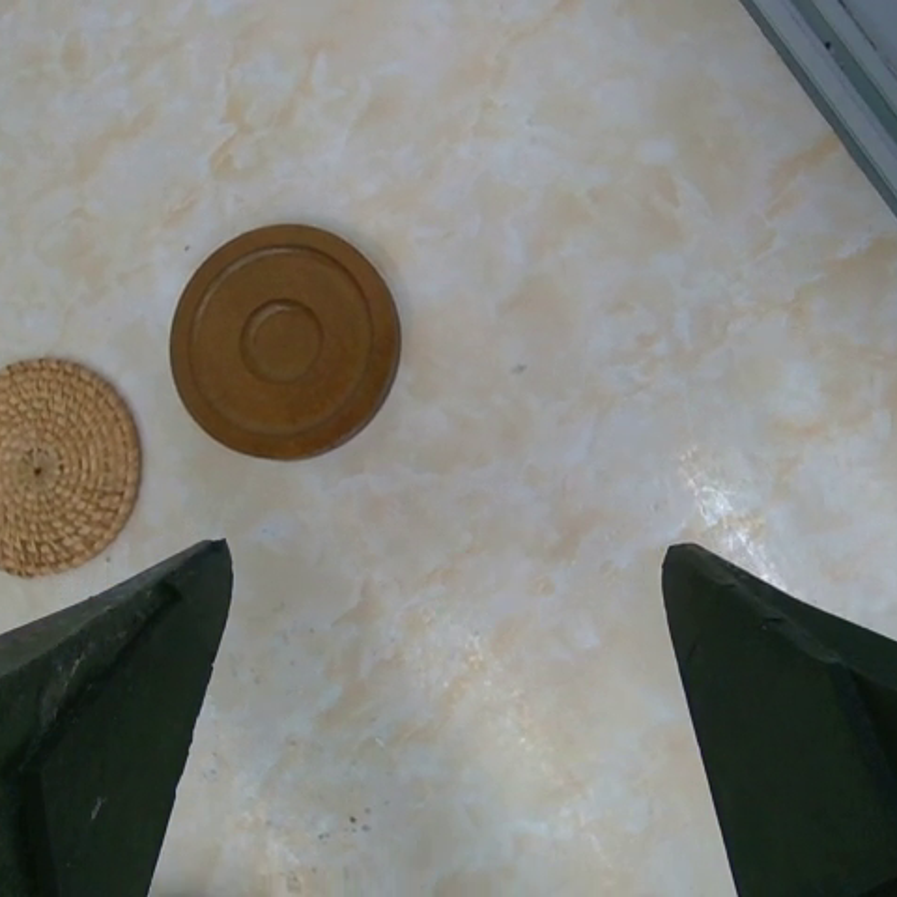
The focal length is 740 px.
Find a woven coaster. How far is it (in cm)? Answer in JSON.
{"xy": [43, 453], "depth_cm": 35.7}
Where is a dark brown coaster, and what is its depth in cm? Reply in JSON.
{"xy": [284, 335], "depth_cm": 33.9}
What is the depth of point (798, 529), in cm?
30.8
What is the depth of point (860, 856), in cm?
7.9
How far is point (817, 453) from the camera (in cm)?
30.8
